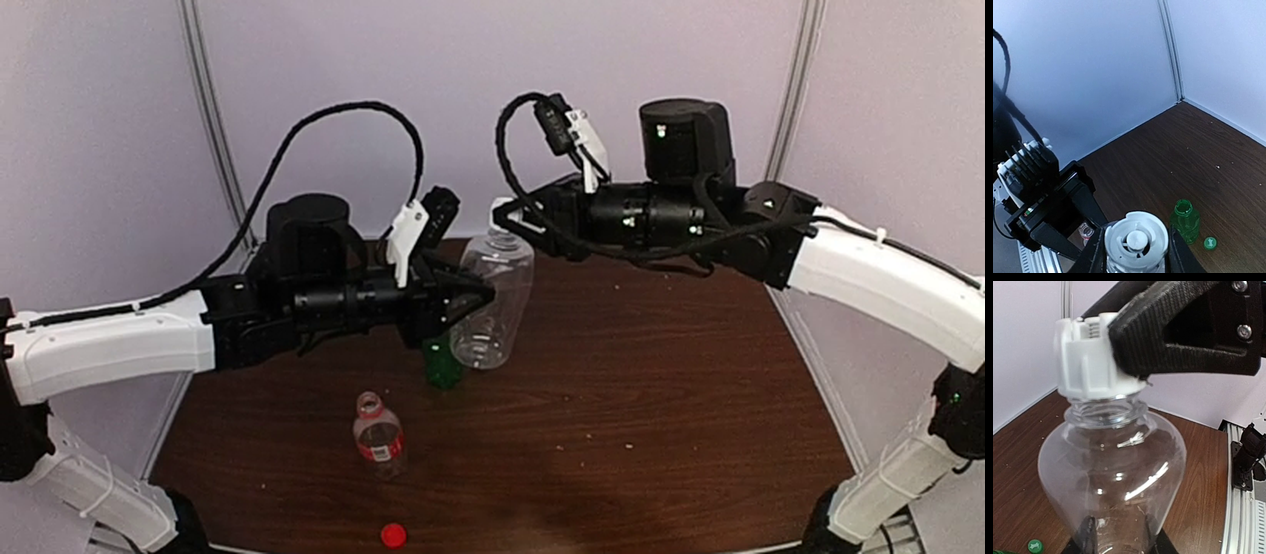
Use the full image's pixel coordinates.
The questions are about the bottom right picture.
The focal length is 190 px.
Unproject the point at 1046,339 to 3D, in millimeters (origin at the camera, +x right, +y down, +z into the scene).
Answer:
(-318, -309, 657)

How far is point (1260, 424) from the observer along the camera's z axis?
407mm

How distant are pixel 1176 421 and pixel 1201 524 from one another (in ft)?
1.234

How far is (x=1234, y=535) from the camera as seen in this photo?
1.098 feet

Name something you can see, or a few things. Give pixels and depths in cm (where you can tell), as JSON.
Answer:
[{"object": "bottle", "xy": [1112, 469]}, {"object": "white-grey cap", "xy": [1087, 358], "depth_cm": 5.3}, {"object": "green cap", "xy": [1034, 545], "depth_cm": 27.3}]

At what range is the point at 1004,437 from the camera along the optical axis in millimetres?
506

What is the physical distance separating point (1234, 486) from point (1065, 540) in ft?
1.434

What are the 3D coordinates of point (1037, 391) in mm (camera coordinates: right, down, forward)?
(-367, -106, 702)

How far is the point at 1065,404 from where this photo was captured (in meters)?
0.687

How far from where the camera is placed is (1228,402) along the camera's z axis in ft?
2.140

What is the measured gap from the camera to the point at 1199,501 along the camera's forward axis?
413 millimetres

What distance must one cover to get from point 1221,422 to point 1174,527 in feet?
1.609

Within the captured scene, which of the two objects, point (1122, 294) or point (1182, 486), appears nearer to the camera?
point (1122, 294)

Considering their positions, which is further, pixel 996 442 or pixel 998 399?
pixel 998 399

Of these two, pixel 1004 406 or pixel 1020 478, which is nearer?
pixel 1020 478

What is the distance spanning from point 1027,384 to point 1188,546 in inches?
27.94

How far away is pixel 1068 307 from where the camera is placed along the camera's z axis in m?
0.671

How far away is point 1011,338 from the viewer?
1.636ft
